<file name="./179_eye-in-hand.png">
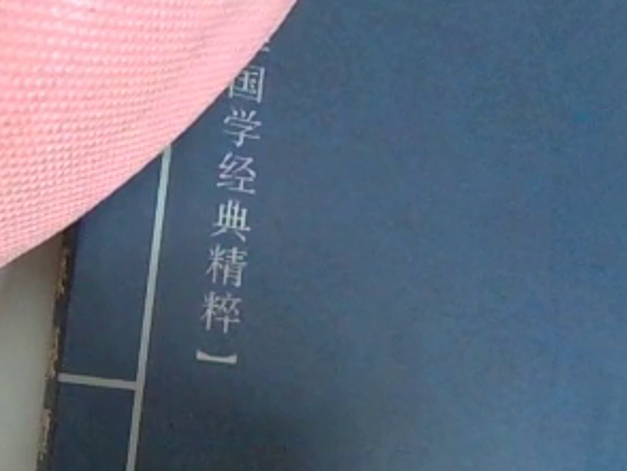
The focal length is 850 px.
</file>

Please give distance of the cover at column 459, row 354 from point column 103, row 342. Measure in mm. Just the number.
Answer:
43
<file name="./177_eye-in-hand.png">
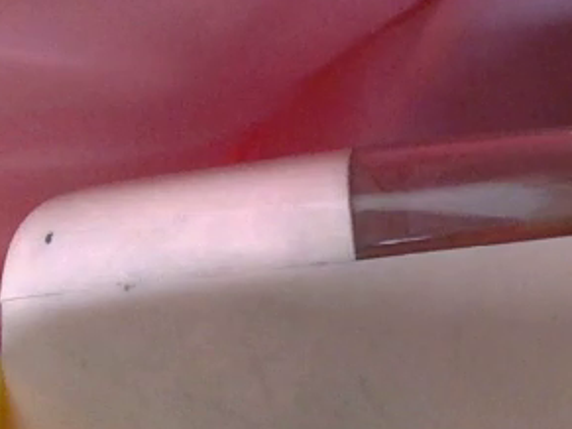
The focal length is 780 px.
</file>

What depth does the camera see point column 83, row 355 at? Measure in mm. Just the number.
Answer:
81
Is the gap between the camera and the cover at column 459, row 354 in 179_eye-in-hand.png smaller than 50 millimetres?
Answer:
nope
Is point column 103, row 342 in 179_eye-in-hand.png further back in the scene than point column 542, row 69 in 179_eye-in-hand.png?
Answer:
nope
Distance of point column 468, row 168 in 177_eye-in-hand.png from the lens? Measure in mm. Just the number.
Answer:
78
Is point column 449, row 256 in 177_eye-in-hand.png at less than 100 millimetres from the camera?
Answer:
yep
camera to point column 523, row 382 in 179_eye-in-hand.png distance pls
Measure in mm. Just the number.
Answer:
108
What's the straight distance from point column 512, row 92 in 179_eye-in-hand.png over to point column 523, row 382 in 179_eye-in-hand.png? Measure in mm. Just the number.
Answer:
36
